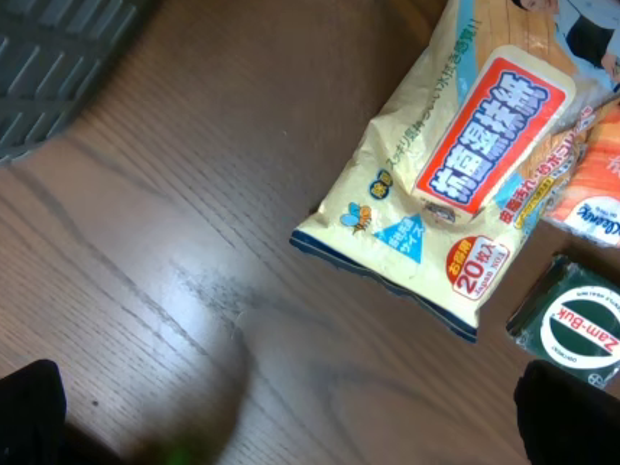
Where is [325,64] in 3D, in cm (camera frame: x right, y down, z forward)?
(1.0, -10.8, 29.9)

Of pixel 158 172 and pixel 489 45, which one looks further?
pixel 158 172

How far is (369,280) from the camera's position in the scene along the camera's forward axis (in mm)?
325

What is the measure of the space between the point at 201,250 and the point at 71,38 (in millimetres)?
157

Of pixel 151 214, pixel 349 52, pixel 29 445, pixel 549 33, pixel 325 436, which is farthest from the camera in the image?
pixel 325 436

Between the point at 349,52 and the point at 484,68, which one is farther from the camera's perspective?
the point at 349,52

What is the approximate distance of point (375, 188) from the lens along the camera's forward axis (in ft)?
0.907

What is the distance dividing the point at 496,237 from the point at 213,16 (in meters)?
0.224

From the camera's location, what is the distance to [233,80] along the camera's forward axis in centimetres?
30.3

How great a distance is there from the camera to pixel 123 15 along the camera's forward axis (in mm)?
243

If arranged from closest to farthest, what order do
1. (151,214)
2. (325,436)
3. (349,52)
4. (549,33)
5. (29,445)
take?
1. (29,445)
2. (549,33)
3. (349,52)
4. (151,214)
5. (325,436)

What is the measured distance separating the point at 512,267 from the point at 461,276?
2.17 inches

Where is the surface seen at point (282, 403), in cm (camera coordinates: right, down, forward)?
(-2.1, 12.6, 34.5)

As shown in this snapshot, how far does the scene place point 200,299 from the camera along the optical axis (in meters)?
0.332

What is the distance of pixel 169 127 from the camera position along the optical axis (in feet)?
1.016

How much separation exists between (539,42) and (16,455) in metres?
0.272

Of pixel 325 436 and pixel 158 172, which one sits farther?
pixel 325 436

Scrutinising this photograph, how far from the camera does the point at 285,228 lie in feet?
1.051

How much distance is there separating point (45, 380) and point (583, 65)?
272 millimetres

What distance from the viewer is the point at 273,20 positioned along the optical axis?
11.60 inches

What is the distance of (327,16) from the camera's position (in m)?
0.293

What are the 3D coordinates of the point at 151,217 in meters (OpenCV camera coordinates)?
(-0.111, -0.011, 0.322)

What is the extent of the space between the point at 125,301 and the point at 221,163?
0.406 ft
